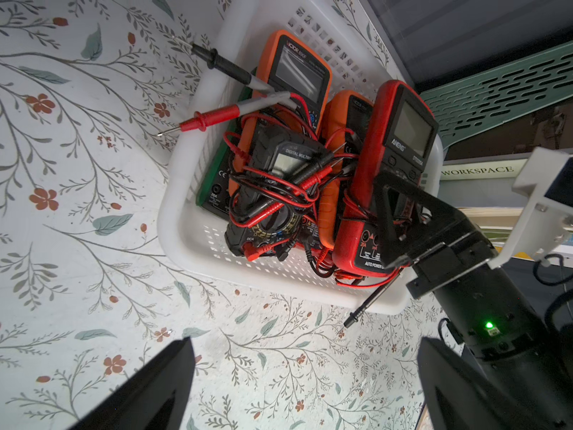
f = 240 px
Question: Compare the depth of the surface at (495, 95) and the surface at (178, 275); which is closer to the camera?
1: the surface at (495, 95) 2: the surface at (178, 275)
Answer: 2: the surface at (178, 275)

Question: please estimate depth for the surface at (80, 25)
1: 14cm 2: 23cm 3: 8cm 4: 5cm
Answer: 2: 23cm

Question: Please report the distance between the lens and the surface at (95, 258).
1: 15cm 2: 24cm
Answer: 2: 24cm

Question: Compare the surface at (343, 399) with the surface at (123, 298): which one is closer to the camera?
1: the surface at (123, 298) 2: the surface at (343, 399)
Answer: 1: the surface at (123, 298)

Question: I'm checking: the surface at (501, 213) further than 15cm from the camera?
1: No 2: Yes
Answer: 2: Yes

